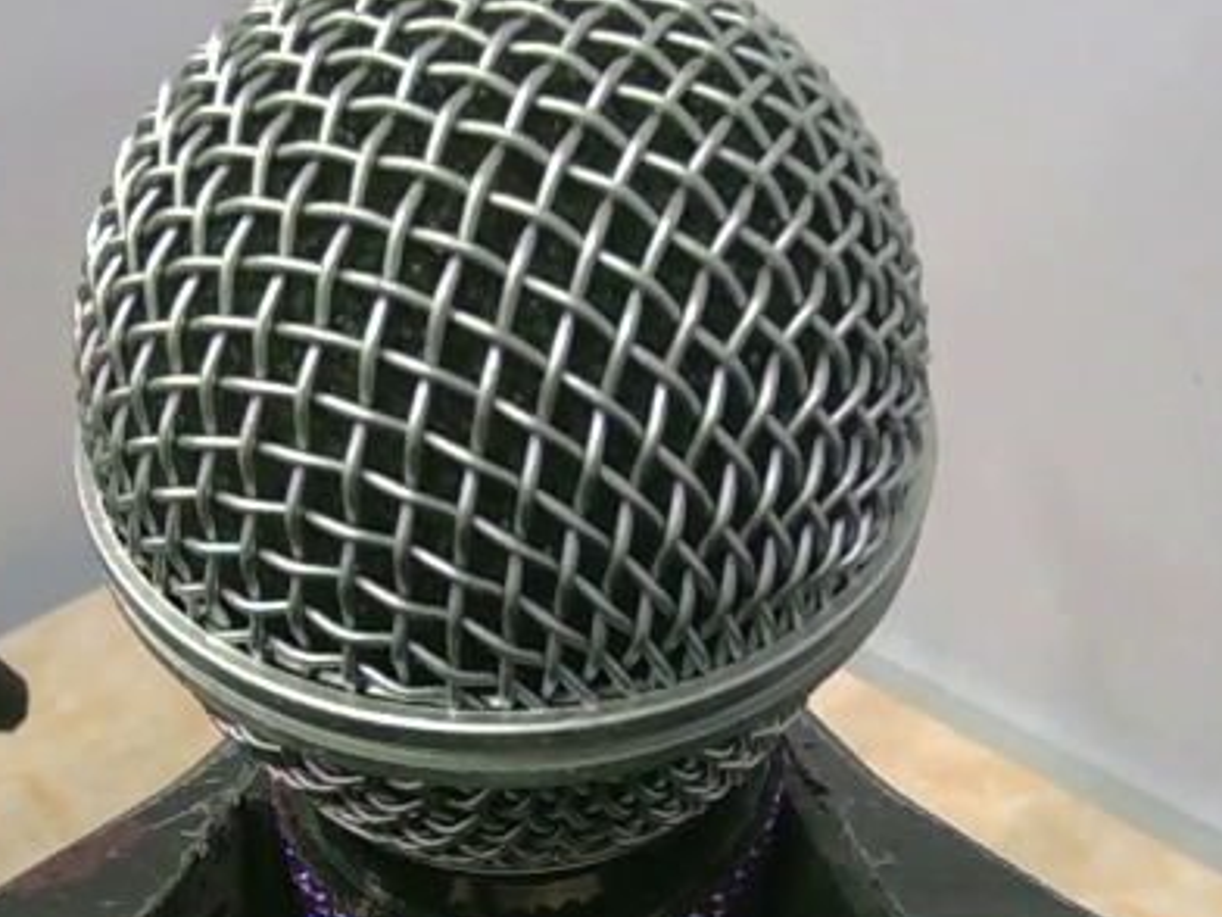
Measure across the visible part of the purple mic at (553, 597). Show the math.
Real size ≈ 4.5 cm
Edge pixels: (120, 597), (890, 597)
Size in the image = 890 - 120 = 770 px
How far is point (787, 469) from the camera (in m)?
0.074
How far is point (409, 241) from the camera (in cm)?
6.9
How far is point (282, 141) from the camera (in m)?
0.072
